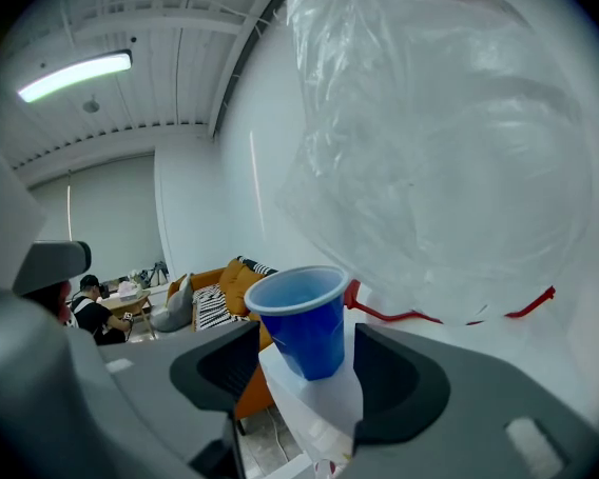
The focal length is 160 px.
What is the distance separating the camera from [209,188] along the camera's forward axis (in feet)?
7.908

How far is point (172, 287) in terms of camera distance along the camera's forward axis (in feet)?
5.242

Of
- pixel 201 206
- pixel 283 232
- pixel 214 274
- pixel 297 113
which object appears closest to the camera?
pixel 297 113

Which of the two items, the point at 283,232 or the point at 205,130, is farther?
the point at 205,130

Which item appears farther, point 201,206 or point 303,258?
point 201,206

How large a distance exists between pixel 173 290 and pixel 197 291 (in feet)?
1.033

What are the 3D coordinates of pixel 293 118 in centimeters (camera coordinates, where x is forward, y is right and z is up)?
(72.9, -3.7, 63.5)

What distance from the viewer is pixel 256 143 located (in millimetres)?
1136

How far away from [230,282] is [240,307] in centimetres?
52.9

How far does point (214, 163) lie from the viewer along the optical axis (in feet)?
7.978

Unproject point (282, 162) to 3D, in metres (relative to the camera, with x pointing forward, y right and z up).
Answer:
(0.885, -0.104, 0.449)

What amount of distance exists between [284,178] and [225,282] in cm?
125.7

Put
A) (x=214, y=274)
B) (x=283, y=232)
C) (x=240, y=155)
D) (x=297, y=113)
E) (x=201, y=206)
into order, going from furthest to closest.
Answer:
(x=201, y=206) → (x=214, y=274) → (x=240, y=155) → (x=283, y=232) → (x=297, y=113)

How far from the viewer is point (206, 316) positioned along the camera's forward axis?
1.060 metres

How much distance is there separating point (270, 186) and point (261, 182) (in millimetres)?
167

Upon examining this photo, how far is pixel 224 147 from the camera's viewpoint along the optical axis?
2109mm

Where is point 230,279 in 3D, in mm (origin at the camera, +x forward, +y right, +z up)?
(1516, -695, -397)

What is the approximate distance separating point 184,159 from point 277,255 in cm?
247.9

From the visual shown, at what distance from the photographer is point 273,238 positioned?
1135mm

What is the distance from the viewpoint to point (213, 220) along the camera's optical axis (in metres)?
2.459

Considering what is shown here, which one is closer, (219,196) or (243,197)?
(243,197)

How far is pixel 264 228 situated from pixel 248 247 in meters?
0.582

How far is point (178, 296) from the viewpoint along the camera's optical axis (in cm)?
153.5
